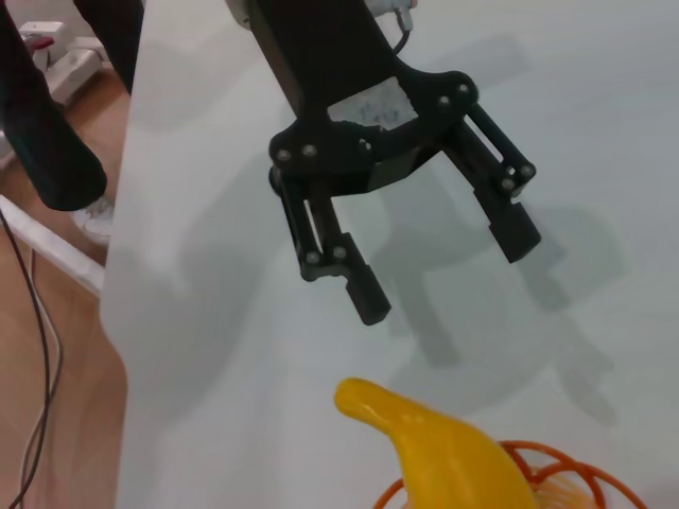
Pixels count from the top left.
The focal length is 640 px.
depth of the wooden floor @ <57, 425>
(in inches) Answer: 49 in
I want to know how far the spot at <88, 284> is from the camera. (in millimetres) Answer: 1315 mm
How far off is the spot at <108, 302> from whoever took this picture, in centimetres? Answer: 39 cm
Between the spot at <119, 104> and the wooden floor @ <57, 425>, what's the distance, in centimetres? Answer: 96 cm
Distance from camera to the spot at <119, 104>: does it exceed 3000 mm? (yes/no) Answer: no
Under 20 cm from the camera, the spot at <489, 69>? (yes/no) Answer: no
